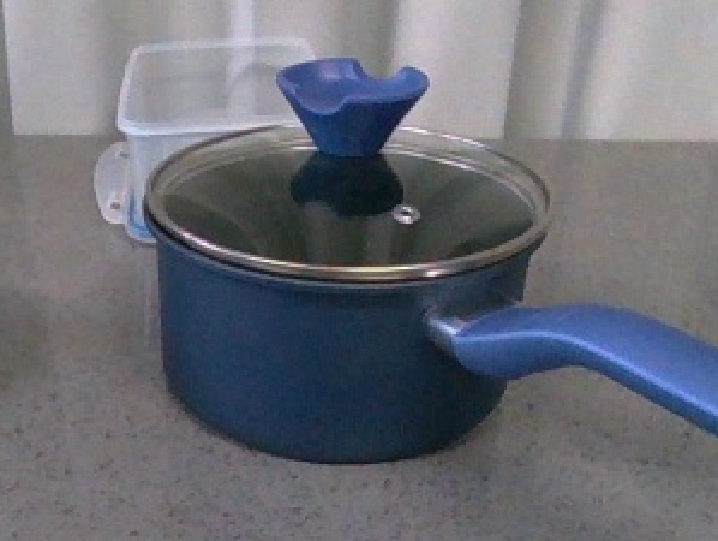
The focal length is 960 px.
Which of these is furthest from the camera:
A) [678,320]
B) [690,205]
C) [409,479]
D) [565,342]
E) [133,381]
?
[690,205]

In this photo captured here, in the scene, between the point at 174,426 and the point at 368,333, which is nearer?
the point at 368,333

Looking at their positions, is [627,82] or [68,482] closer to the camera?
[68,482]

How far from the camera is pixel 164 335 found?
419mm

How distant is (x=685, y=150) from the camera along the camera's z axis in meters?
0.789

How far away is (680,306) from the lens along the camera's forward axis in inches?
21.46

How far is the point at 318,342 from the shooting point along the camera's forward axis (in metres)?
0.359

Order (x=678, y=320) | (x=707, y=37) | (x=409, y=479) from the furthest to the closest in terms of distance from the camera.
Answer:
(x=707, y=37) > (x=678, y=320) > (x=409, y=479)

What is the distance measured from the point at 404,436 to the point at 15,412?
0.171 metres

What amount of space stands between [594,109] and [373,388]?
0.511m

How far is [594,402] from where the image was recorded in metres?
0.440

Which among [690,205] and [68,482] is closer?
[68,482]

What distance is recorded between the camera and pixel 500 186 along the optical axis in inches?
16.46

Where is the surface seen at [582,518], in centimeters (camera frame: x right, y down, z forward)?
(8.5, 9.5, 36.8)

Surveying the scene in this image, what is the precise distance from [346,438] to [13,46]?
49.8 centimetres

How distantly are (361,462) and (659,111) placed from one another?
1.734ft

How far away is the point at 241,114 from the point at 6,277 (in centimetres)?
29.6

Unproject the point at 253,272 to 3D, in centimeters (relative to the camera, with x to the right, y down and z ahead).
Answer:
(-3.9, 0.1, 35.1)

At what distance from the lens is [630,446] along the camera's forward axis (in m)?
0.413

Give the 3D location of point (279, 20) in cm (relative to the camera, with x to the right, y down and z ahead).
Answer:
(-6.2, -18.9, 75.0)

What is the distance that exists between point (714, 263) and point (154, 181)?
1.164ft

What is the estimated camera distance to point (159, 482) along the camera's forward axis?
1.209 ft

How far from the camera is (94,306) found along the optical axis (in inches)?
19.68
